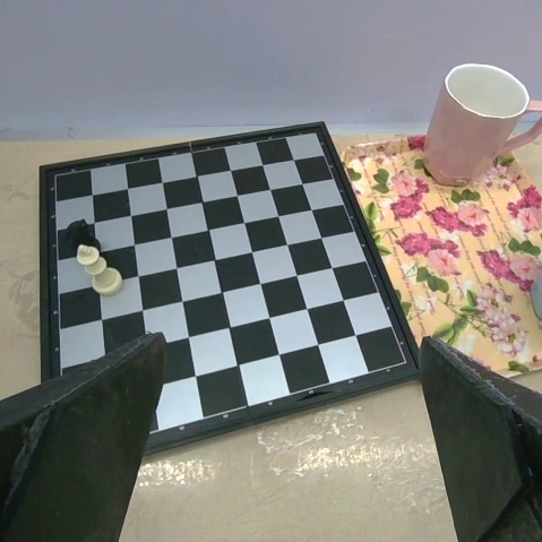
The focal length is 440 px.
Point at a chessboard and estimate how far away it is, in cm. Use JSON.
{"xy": [220, 272], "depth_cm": 41.8}
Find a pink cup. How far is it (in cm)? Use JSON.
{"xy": [473, 112], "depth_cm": 41.0}
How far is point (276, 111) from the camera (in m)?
0.554
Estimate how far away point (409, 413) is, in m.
0.389
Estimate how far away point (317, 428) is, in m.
0.378
